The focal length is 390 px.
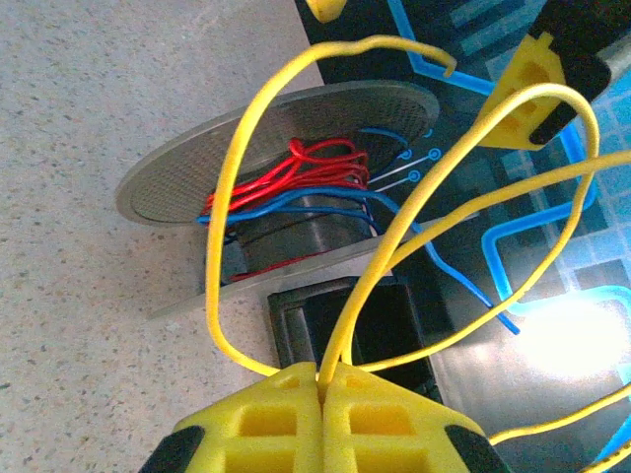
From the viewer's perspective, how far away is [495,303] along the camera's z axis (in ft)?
1.812

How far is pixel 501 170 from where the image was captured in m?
0.532

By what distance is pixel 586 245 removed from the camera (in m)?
0.496

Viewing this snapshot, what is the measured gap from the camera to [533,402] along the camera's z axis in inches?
21.39

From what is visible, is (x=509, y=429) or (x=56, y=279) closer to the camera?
(x=56, y=279)

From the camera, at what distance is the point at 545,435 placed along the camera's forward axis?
1.775ft

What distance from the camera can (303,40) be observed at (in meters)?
0.619

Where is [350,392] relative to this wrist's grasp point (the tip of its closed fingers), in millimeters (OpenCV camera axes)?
(5, -5, -18)

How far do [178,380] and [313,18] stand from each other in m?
0.605

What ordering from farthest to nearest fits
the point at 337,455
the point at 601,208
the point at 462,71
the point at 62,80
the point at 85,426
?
1. the point at 462,71
2. the point at 601,208
3. the point at 62,80
4. the point at 85,426
5. the point at 337,455

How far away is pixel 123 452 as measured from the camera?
0.688 ft

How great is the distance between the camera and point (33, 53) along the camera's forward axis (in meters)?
0.239

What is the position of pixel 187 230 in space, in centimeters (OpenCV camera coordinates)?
(-9.9, -0.8, 29.7)

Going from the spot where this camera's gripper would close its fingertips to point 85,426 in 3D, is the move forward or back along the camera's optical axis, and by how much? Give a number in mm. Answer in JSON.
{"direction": "forward", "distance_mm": 106}

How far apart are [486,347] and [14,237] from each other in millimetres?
570

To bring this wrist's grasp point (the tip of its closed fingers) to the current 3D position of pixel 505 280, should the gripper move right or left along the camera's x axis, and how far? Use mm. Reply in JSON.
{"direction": "right", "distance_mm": 266}

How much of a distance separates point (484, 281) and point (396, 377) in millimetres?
246

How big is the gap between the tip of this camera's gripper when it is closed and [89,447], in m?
0.174

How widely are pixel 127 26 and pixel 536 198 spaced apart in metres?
0.509

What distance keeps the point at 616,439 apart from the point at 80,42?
0.728m

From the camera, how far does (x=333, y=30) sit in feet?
2.037

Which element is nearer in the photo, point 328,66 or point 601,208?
point 601,208

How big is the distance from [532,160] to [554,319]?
0.219 metres

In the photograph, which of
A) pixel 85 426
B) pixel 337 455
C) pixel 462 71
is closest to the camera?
pixel 337 455

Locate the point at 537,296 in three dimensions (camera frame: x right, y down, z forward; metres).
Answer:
(0.304, 0.077, 0.527)

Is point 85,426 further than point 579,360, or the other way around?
point 579,360

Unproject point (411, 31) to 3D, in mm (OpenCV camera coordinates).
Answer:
(140, -310, 566)
